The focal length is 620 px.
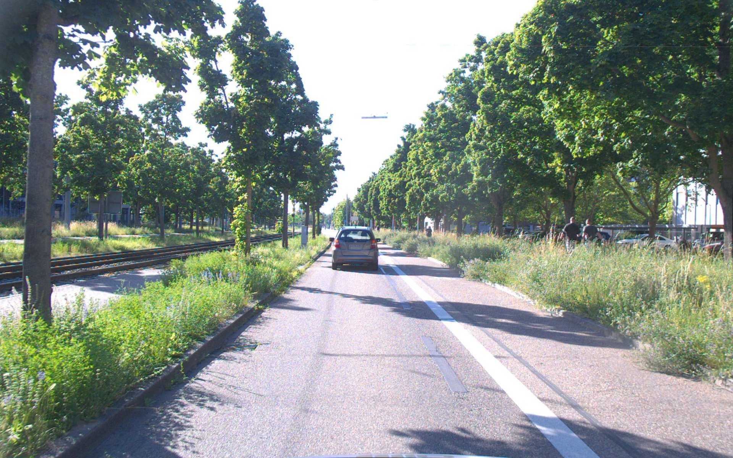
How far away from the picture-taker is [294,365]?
694 cm

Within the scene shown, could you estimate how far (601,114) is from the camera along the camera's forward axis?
64.5 ft

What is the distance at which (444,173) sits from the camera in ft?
138

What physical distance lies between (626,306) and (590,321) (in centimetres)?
64

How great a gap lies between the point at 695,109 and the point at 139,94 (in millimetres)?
14080

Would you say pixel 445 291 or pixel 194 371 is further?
pixel 445 291

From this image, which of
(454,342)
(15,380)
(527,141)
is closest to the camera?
(15,380)

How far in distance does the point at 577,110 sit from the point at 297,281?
9905 millimetres

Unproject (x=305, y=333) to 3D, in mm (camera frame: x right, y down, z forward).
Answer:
(-982, 1510, 9024)

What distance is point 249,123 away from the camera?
16.7 m

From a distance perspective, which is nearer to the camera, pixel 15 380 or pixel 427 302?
pixel 15 380

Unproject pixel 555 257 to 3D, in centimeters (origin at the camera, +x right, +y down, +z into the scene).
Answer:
(412, 70, 1387)

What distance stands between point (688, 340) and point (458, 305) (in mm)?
6043

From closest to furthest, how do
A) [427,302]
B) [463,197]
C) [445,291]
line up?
[427,302] < [445,291] < [463,197]

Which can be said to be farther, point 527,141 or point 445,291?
point 527,141

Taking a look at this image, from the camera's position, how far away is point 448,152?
40.0 metres

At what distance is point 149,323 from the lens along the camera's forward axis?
23.7 feet

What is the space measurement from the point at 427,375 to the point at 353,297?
22.5 ft

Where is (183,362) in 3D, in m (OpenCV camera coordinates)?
(-2.01, 1.38, 6.55)

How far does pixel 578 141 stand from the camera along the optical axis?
19.6m

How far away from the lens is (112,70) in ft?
28.4

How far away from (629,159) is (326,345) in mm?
21549

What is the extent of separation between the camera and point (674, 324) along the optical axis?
25.1 feet
